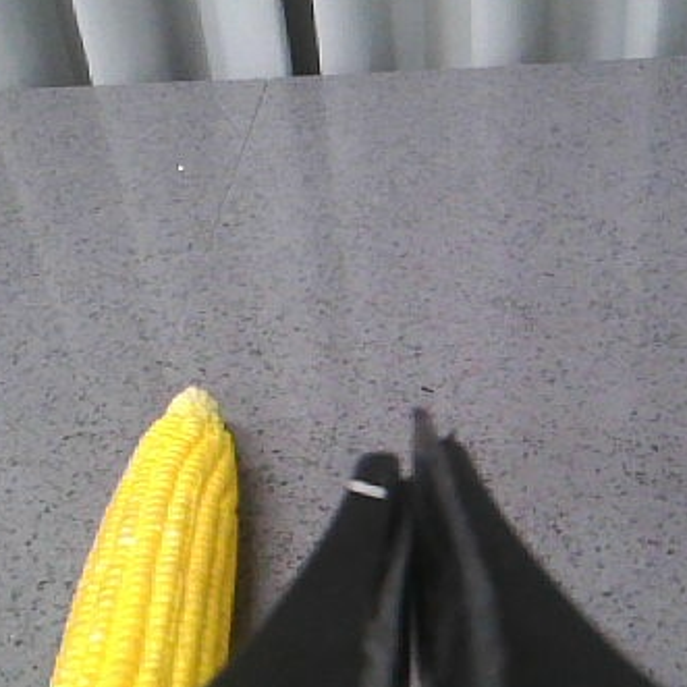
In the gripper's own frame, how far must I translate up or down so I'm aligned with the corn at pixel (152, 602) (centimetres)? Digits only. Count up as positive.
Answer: -14
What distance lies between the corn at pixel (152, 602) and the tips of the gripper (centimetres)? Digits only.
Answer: 22
